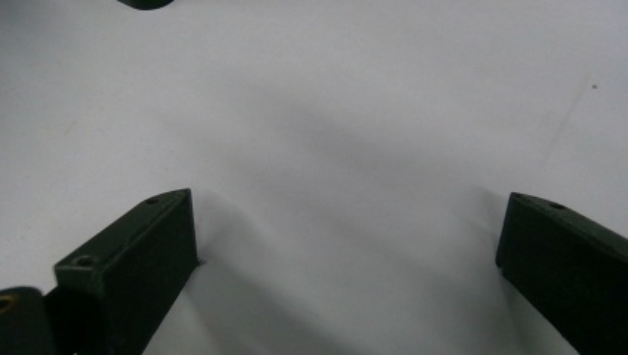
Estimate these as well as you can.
### What's the depth of the surface at (316, 215) in this frame? [mm] Digits only.
108

### How far into the scene is the surface at (594, 147), counting from the camera? [mm] Digits only.
115

### Depth reading at the surface at (402, 176)? [mm] Digits only.
112

### what depth is the surface at (465, 308) at
[mm] Digits only.
96

### The surface at (27, 159) is less than 60mm from camera, true?
No.

